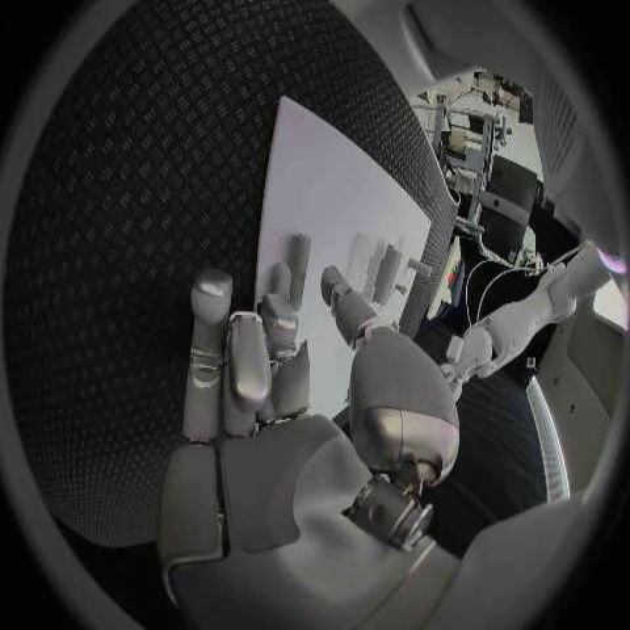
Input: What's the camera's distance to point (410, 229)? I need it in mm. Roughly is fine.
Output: 253 millimeters
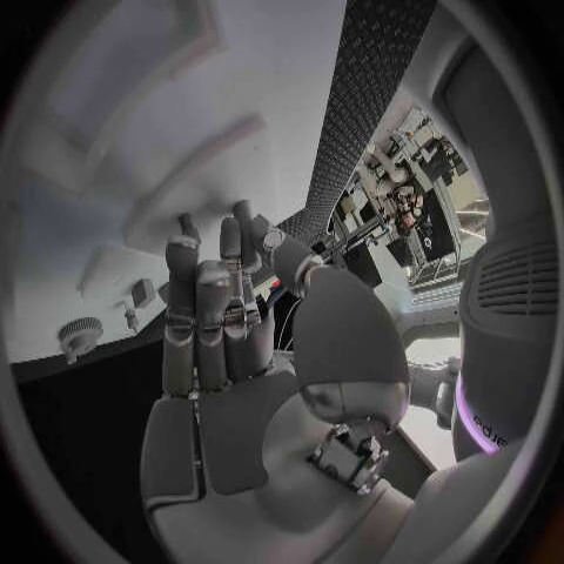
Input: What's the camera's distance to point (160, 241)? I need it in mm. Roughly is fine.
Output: 104 millimeters
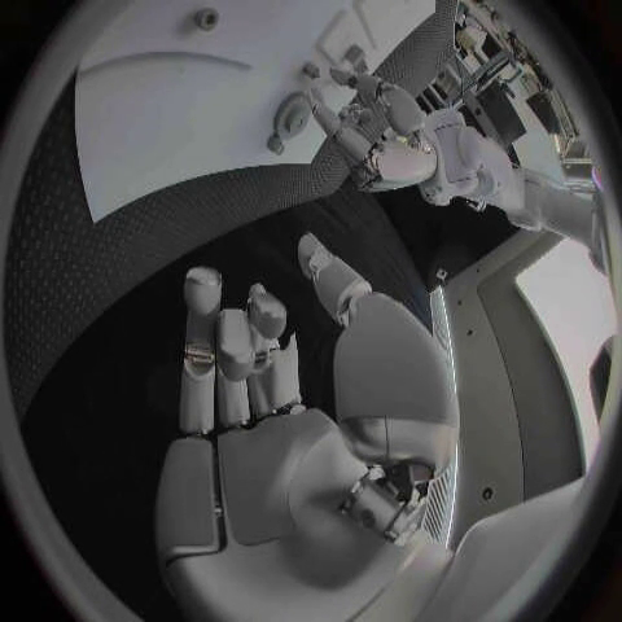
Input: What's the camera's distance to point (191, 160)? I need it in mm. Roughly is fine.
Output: 131 millimeters
